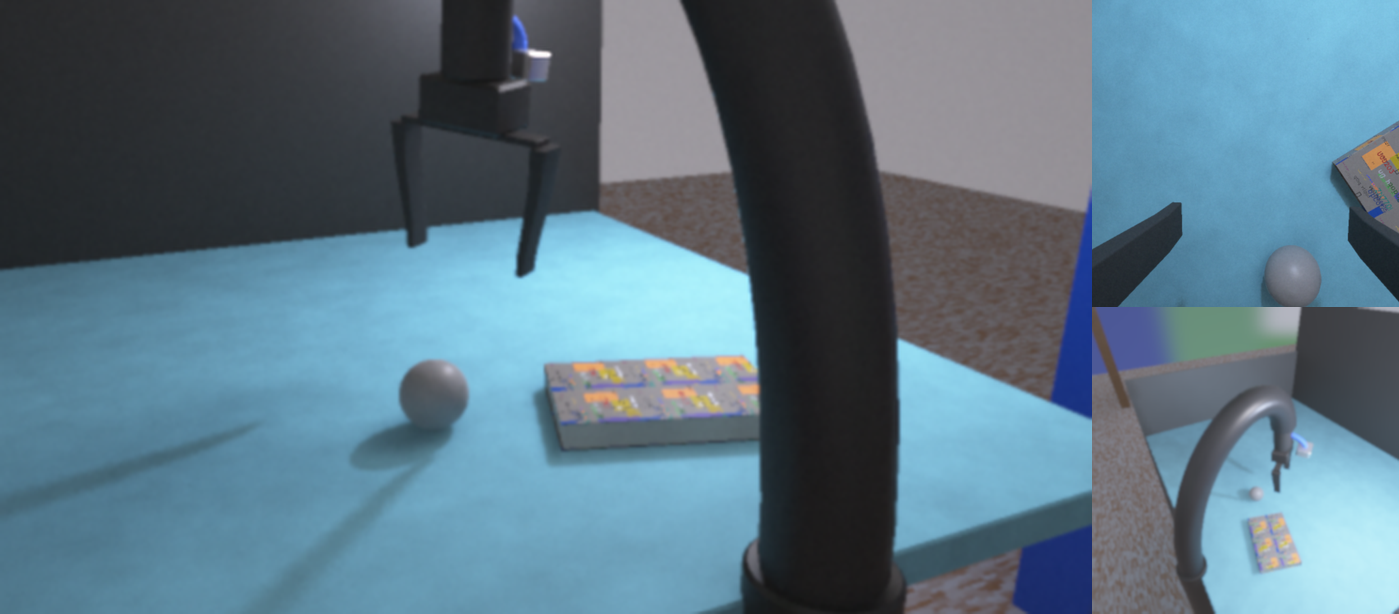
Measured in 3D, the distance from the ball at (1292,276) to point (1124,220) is 22 centimetres.
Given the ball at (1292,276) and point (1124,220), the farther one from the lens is point (1124,220).
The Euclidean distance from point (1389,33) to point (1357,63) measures 4 centimetres.
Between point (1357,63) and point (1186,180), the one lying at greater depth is point (1186,180).
